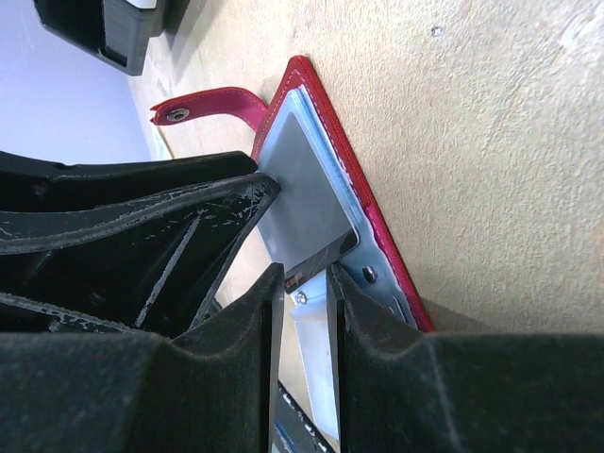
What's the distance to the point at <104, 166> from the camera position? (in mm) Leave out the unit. 159
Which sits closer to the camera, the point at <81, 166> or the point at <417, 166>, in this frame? point at <417, 166>
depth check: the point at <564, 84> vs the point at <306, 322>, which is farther point at <306, 322>
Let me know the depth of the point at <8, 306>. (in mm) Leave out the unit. 115
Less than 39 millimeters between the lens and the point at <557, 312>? No
